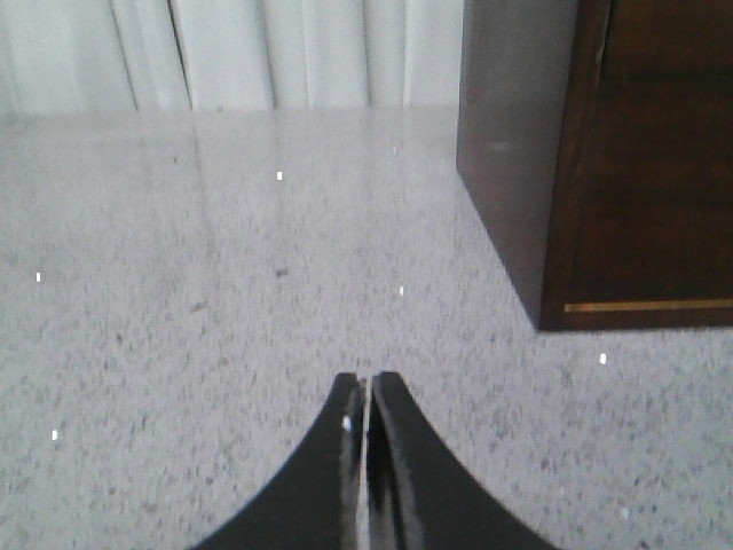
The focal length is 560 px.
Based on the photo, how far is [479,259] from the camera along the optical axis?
13.66 inches

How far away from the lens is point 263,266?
1.145 feet

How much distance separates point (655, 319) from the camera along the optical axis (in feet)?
0.882

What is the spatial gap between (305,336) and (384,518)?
0.197 metres

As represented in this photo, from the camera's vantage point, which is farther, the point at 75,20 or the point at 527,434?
the point at 75,20

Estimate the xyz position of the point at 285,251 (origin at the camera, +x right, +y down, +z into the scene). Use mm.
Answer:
(-53, 0, 368)

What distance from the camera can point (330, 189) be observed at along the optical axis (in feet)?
1.546

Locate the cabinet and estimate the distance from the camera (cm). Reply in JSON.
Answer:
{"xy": [619, 171], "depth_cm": 23.8}

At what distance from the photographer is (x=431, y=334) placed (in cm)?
27.7

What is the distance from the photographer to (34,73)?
2.434 feet

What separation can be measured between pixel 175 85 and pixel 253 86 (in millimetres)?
102

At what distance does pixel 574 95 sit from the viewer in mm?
224

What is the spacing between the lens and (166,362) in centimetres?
26.6

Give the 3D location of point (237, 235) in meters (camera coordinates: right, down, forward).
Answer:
(-0.090, -0.012, 0.393)

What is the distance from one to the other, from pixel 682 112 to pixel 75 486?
0.882 ft

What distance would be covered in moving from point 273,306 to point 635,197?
0.605 ft

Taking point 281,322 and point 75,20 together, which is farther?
point 75,20

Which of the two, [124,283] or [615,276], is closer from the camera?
[615,276]
